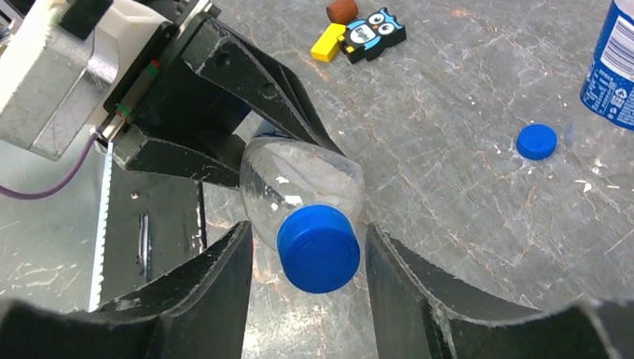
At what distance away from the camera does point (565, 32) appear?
40.2 cm

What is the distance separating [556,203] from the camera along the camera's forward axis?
31.8 cm

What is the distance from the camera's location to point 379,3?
508 millimetres

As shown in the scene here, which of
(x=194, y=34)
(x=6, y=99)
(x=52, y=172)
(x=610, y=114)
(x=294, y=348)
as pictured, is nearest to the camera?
(x=6, y=99)

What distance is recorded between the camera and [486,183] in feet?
1.131

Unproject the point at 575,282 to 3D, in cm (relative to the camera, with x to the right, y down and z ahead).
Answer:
(18.5, 7.3, 28.7)

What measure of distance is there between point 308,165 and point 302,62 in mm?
332

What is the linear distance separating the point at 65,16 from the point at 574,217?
0.342 m

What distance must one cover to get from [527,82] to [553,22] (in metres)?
0.084

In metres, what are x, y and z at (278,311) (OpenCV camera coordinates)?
(-0.033, 0.112, 0.340)

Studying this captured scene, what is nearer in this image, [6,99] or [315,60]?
[6,99]

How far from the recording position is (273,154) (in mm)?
199

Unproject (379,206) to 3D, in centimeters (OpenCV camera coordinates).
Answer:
(5.6, 2.4, 36.3)

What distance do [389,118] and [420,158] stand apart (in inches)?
2.32

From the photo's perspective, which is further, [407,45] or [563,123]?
[407,45]

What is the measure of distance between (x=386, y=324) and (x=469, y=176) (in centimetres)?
27.2

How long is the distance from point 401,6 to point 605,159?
29.8cm

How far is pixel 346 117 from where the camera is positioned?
0.427 m

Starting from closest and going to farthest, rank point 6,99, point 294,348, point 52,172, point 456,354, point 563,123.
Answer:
point 456,354 < point 6,99 < point 294,348 < point 563,123 < point 52,172

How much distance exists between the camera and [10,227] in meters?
0.492

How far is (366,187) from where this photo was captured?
0.377m

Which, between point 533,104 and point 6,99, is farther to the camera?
point 533,104

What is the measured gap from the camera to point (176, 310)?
0.230 feet
